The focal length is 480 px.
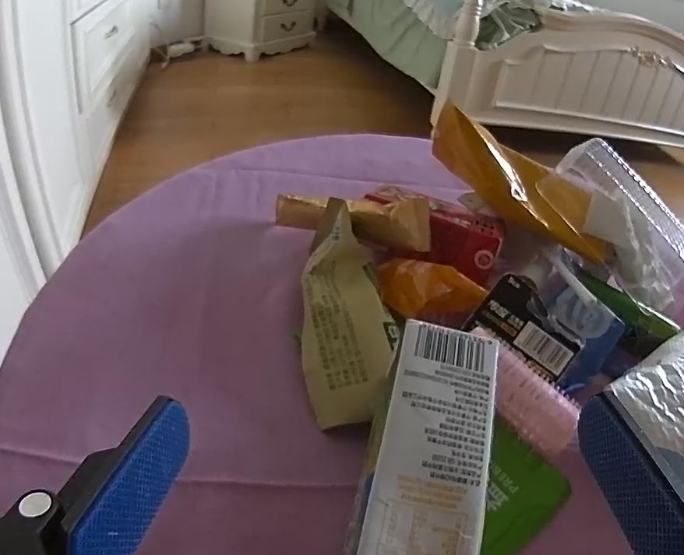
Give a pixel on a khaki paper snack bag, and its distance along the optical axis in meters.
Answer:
(340, 329), 0.256 meters

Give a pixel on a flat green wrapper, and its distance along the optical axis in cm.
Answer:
(519, 500), 19.3 cm

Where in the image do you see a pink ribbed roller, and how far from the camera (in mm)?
(530,403), 210 mm

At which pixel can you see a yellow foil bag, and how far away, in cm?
[499,173], 27.7 cm

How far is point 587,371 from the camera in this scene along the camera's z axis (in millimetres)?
245

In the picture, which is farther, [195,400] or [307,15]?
[307,15]

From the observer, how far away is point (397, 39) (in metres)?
1.912

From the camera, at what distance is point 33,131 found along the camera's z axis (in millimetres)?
738

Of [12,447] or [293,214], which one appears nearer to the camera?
[12,447]

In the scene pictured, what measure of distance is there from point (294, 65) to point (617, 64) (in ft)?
5.258

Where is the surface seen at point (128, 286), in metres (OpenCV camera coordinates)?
(-0.127, 0.006, 0.267)

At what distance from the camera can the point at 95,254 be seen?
0.931ft

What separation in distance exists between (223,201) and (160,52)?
248.2cm

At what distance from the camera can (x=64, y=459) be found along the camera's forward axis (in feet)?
0.598

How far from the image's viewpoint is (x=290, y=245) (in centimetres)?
31.0

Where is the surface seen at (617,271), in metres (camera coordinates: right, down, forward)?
(0.180, -0.004, 0.279)

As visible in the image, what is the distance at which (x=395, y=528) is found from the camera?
132mm

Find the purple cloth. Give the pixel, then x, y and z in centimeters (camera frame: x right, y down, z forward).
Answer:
(188, 298), at (-8.9, 1.2, 26.7)

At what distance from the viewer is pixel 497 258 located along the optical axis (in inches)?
11.29

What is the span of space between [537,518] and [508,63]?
5.381 ft

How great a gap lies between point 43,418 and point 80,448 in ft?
0.092

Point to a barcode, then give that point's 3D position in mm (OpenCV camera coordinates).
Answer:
(453, 348), at (42, 27, 179)
